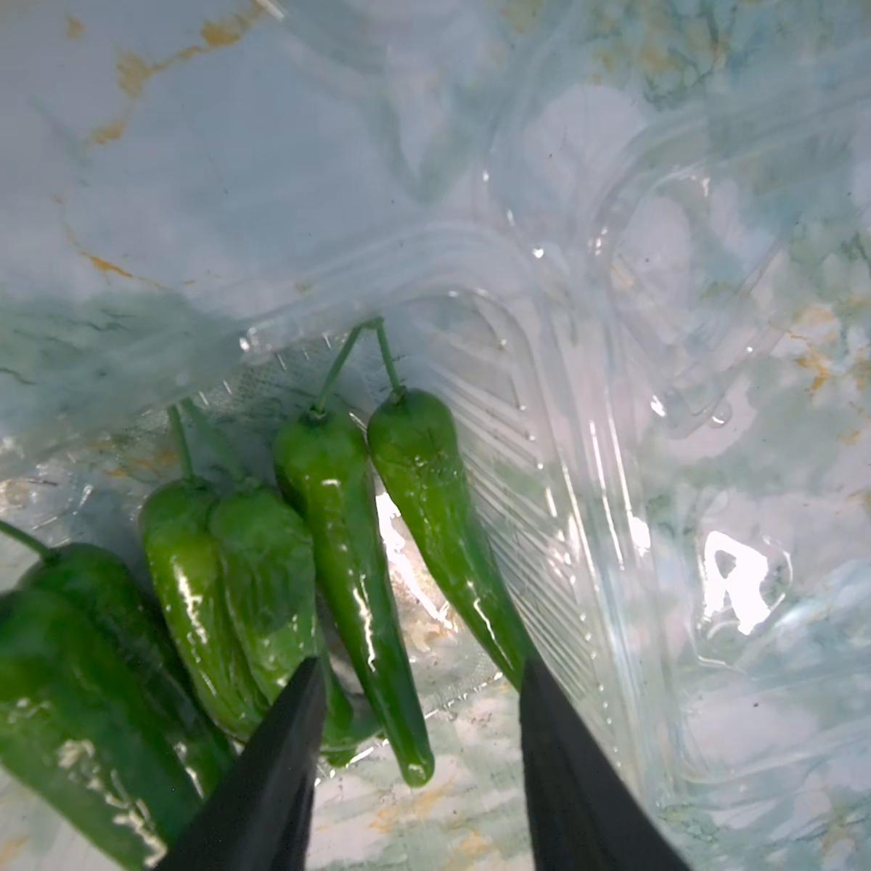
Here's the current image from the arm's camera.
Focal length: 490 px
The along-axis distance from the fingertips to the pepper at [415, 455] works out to 4cm.
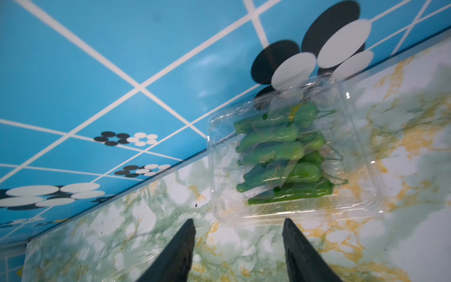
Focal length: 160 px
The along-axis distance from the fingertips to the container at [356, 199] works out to 7cm.
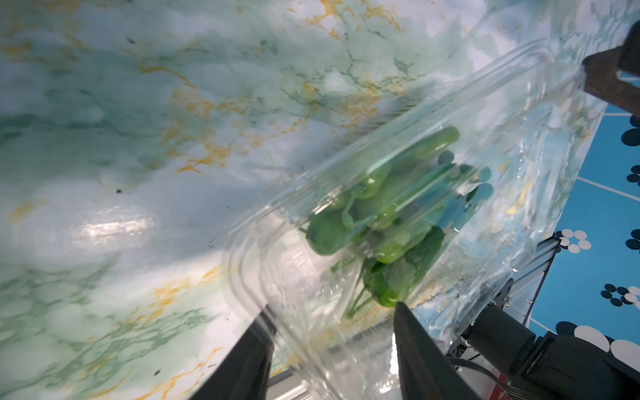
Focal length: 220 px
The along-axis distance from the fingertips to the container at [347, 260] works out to 5cm.
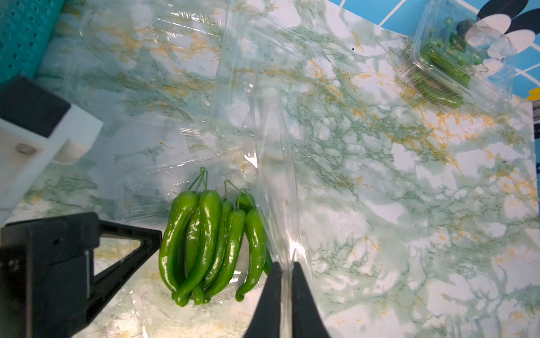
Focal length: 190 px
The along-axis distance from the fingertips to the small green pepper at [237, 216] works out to 9cm.
